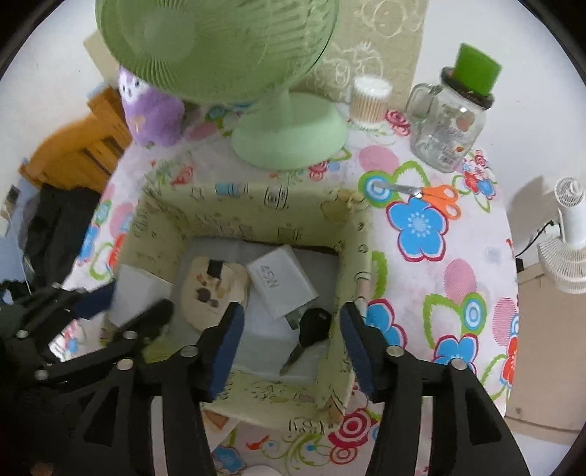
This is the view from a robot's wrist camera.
At what distance from the camera does the cotton-swab tub @ (367, 100) appear (centimetres)? Reply in plain English.
I'd estimate 24.9 centimeters.
What distance separates the black-headed key @ (311, 330) from the camera (centimetres)? Reply in plain English.
Looks like 20.0 centimeters.
What's the z-distance of the box @ (241, 205) from the camera (centimetres)? Reply in plain English.
I'd say 16.9 centimeters.
What is the distance between the camera and the surface at (119, 134) (centimetres)? Reply in plain English.
35.9 centimeters.
Is the distance from the camera to the surface at (207, 365) greater than the distance to the surface at (416, 101)?
no
What's the distance from my viewpoint to the surface at (312, 84) (centimetres)? Reply in plain English.
30.9 centimeters from the camera.
